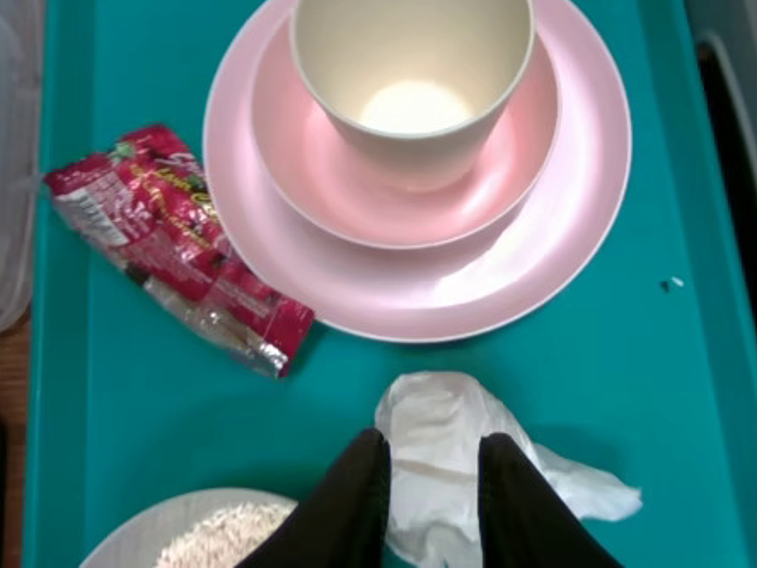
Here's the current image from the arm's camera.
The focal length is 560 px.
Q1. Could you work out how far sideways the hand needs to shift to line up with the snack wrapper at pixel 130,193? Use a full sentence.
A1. The sideways correction needed to align the end effector with the snack wrapper at pixel 130,193 is 13.3 cm to the left.

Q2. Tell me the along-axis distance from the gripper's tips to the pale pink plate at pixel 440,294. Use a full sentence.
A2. The gripper's remaining advance to be level with the pale pink plate at pixel 440,294 is 14.0 cm.

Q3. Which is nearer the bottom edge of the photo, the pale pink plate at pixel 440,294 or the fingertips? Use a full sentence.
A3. The fingertips are closer to the bottom edge than the pale pink plate at pixel 440,294.

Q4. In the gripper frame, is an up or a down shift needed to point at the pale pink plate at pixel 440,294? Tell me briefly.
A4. Go down.

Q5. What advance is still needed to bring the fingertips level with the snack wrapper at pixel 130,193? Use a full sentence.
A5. The approach-axis offset between the TCP and the snack wrapper at pixel 130,193 is 15.8 cm.

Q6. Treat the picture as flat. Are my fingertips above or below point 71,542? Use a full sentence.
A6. In the picture, the fingertips are above point 71,542.

